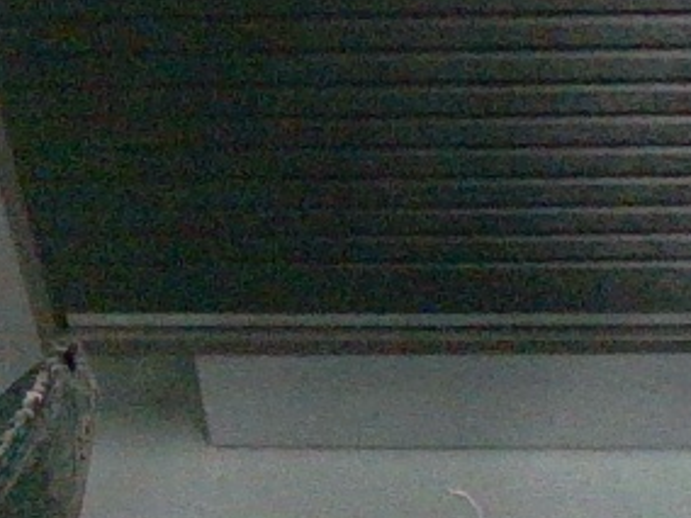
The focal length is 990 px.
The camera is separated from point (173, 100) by 63 cm.
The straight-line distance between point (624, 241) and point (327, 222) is 21 cm.
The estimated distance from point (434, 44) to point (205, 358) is 35 cm.
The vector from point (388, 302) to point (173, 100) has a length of 21 cm.
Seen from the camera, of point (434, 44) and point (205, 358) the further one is point (205, 358).
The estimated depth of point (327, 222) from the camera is 68 cm.
